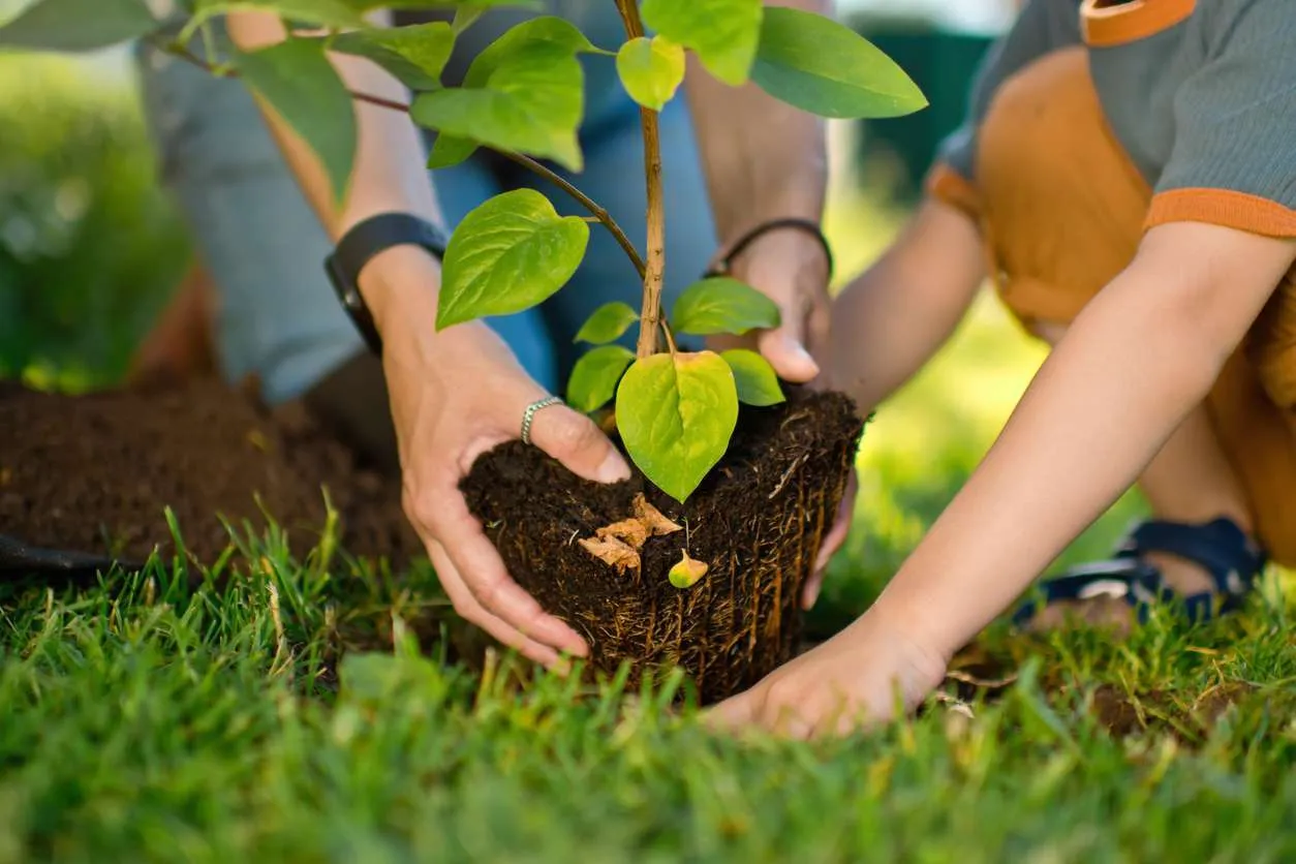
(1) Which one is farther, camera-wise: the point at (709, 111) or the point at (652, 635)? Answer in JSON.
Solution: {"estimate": "point at (709, 111)"}
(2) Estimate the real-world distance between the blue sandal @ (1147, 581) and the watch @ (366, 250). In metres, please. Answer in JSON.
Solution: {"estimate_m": 0.435}
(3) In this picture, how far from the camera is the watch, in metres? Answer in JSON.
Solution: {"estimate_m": 0.872}
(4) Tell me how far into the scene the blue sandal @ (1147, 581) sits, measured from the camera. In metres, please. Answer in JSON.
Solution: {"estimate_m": 0.981}
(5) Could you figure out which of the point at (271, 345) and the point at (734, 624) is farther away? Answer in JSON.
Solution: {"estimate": "point at (271, 345)"}
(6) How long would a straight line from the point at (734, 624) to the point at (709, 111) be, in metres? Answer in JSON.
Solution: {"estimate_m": 0.326}
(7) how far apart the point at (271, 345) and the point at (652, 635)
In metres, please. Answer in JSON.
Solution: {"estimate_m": 0.512}
